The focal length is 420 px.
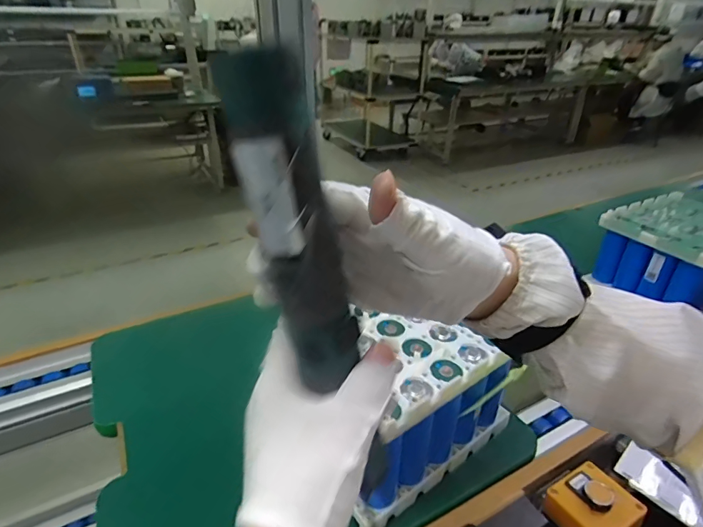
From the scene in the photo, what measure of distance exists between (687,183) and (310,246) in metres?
1.670

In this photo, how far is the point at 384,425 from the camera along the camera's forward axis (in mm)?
362

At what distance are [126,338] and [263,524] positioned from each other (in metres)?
0.611

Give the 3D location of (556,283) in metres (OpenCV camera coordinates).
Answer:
(0.118, 0.011, 0.244)

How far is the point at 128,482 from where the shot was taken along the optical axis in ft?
1.580

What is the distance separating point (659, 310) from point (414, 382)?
217mm

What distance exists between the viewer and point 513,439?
1.795 ft

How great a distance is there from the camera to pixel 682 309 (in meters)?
0.287

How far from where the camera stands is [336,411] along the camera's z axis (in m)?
0.214

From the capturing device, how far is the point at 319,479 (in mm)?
201

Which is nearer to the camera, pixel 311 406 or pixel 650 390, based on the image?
pixel 311 406

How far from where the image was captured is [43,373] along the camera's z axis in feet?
2.188

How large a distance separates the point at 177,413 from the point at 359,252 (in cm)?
47.4

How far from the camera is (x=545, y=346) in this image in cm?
28.0

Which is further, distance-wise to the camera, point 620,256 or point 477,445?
point 620,256

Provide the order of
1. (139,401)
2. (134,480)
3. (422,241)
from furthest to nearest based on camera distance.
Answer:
1. (139,401)
2. (134,480)
3. (422,241)

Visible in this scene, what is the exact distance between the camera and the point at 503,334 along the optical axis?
27.4 cm

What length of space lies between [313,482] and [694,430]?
0.268 m

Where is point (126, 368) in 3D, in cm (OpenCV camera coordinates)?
(-34.2, 16.0, 64.4)

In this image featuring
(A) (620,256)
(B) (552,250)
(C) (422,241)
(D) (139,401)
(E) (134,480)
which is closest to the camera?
(C) (422,241)

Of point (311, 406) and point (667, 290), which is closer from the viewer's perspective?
point (311, 406)

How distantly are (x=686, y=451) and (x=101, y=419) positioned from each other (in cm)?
62.3

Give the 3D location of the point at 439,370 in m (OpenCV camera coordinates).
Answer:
(0.091, 0.111, 0.440)
